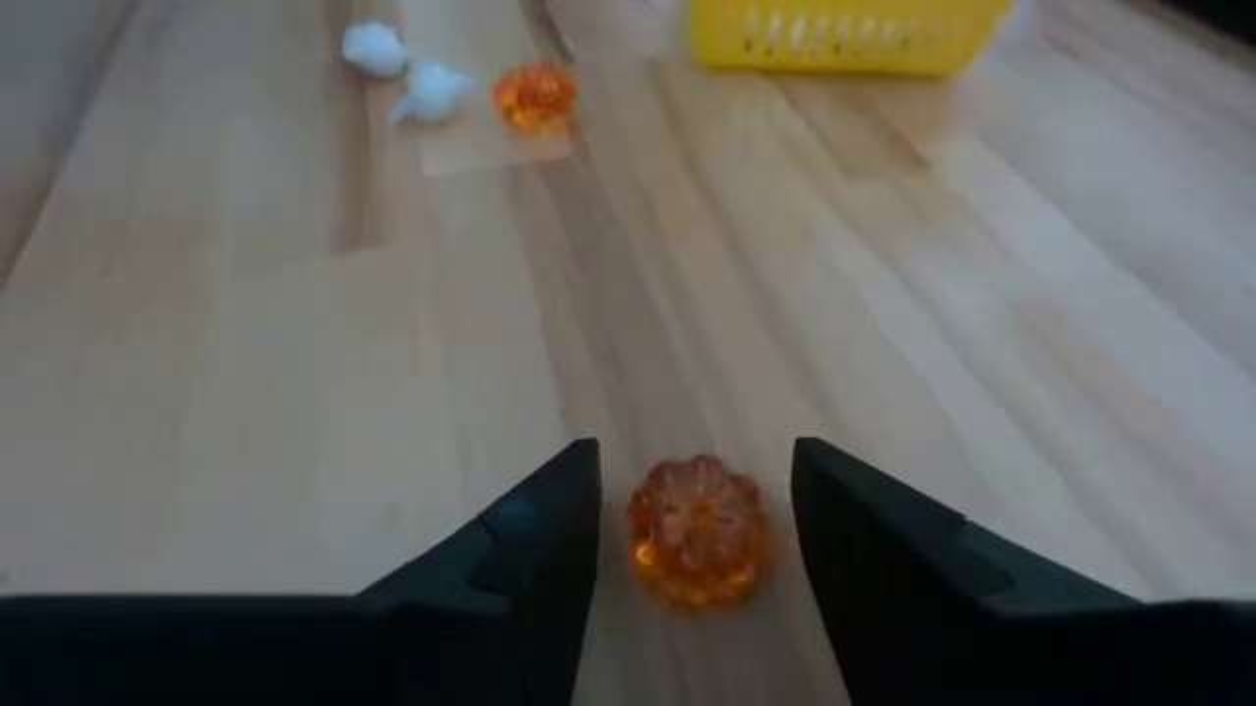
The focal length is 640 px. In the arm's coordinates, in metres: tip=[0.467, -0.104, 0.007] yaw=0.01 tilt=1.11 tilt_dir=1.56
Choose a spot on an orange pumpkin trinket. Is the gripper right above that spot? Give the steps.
Orange pumpkin trinket: pixel (695, 508)
Spot straight below the gripper: (694, 471)
Offset right in the image ≈ -0.001 m
Offset up in the image ≈ -0.008 m
Image right, in the arm's axes = (cos(yaw), sin(yaw)) = (cos(0.01), sin(0.01)) = (1.000, 0.010)
Image up, in the arm's axes = (-sin(yaw), cos(yaw)) = (-0.010, 1.000)
Move = offset right · image right + offset up · image up = -0.001 · (1.000, 0.010) + (-0.008) · (-0.010, 1.000) = (-0.001, -0.008) m
New position = tip + move = (0.467, -0.104) + (-0.001, -0.008) = (0.466, -0.112) m
Length of the move = √((-0.001)² + (-0.008)²) = 0.008 m
Lined up (within 0.02 m)? 0.008 < 0.02, so yes
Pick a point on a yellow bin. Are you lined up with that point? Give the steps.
Yellow bin: pixel (917, 38)
Spot straight below the gripper: (694, 471)
Offset right in the image ≈ 0.075 m
Offset up in the image ≈ 0.142 m
Image right, in the arm's axes = (cos(yaw), sin(yaw)) = (cos(0.01), sin(0.01)) = (1.000, 0.010)
Image up, in the arm's axes = (-sin(yaw), cos(yaw)) = (-0.010, 1.000)
Move = offset right · image right + offset up · image up = 0.075 · (1.000, 0.010) + 0.142 · (-0.010, 1.000) = (0.074, 0.143) m
New position = tip + move = (0.467, -0.104) + (0.074, 0.143) = (0.541, 0.039) m
Length of the move = √(0.074² + 0.143²) = 0.161 m
Lined up (within 0.02 m)? 0.161 ≥ 0.02, so no
